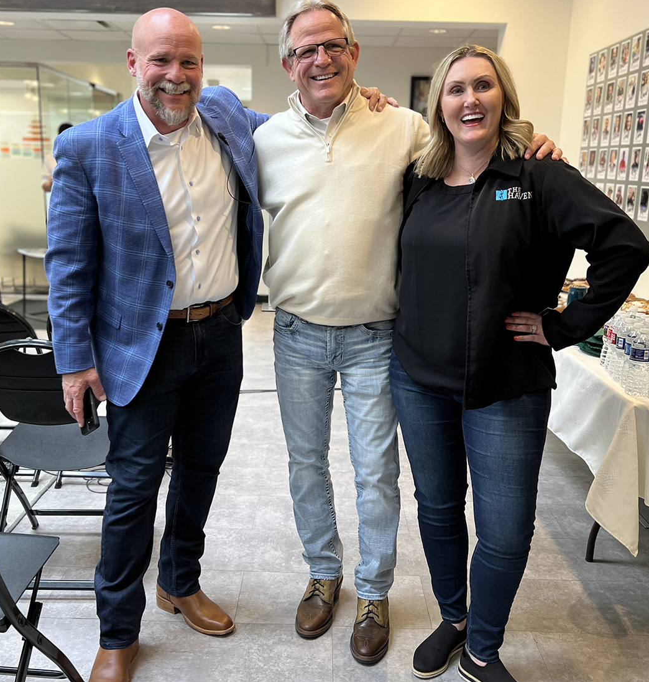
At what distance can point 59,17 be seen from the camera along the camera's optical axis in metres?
5.95

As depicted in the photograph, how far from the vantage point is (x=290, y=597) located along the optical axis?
2.25 m

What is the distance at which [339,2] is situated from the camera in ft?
18.0

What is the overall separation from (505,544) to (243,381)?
3415mm

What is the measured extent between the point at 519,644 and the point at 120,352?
4.90ft

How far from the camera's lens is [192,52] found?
168 centimetres

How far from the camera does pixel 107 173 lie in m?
1.63

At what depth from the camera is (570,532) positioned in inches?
109

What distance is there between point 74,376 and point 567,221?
1.28 meters

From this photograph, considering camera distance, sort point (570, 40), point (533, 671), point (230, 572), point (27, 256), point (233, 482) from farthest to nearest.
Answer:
point (27, 256) > point (570, 40) > point (233, 482) > point (230, 572) > point (533, 671)

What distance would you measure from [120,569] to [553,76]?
207 inches

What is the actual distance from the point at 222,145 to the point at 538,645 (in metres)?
1.78

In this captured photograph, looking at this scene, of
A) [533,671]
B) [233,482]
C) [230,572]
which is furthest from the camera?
[233,482]

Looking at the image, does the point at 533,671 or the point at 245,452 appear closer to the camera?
the point at 533,671

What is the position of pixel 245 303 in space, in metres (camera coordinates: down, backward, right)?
(-0.12, -2.04, -0.25)

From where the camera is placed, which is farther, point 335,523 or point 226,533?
point 226,533

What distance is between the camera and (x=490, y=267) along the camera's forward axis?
1.52 m

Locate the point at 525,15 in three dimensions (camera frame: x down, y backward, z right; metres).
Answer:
(-2.68, -5.47, 1.65)

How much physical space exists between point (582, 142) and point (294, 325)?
3890mm

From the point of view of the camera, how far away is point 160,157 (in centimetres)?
173

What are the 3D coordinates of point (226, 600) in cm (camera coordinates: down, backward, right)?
(89, -223, -34)

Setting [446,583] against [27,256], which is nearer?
[446,583]

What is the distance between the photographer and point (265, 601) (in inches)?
87.6
